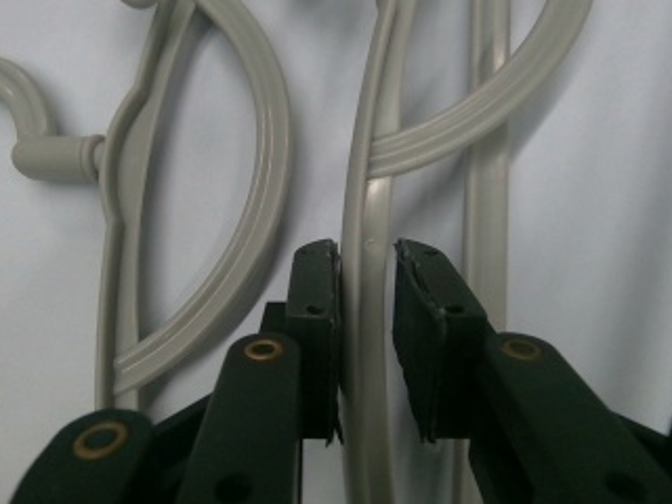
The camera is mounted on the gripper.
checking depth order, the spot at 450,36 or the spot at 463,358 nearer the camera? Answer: spot at 463,358
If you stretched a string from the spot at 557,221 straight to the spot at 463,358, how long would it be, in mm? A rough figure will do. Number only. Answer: 69
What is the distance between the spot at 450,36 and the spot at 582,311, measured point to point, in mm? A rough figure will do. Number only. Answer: 85
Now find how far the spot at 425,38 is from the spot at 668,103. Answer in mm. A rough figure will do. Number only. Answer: 68
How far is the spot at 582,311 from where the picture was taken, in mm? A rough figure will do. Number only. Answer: 117
